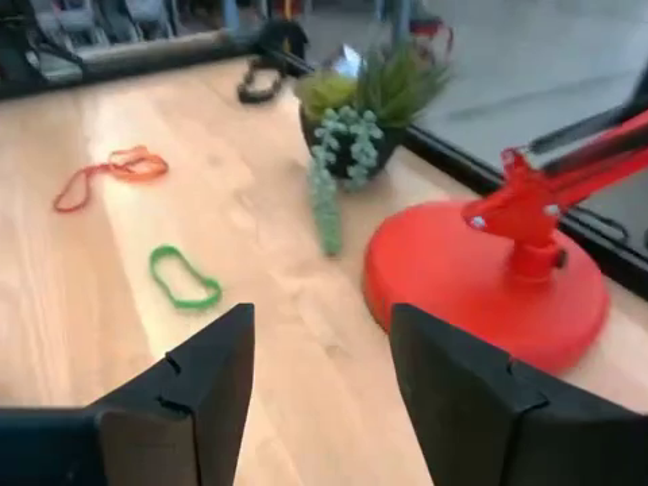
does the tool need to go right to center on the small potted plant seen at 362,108 yes
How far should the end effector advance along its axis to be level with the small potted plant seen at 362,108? 10.8 in
